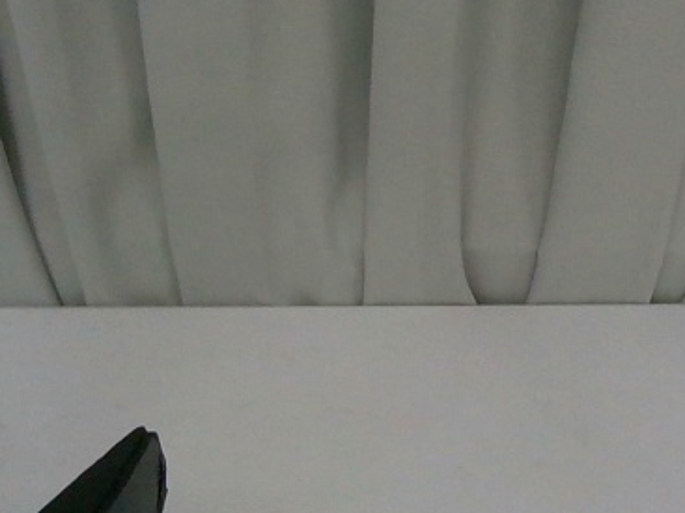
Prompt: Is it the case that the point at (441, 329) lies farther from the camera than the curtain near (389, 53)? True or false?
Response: true

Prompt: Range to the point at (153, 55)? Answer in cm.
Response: It's roughly 43.6cm from the lens.

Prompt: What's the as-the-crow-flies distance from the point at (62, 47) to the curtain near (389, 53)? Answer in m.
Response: roughly 0.196m

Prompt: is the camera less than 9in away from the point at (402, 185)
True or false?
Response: false

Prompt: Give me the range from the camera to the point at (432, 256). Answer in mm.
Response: 514mm from the camera.

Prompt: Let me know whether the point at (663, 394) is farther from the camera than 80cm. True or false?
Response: false

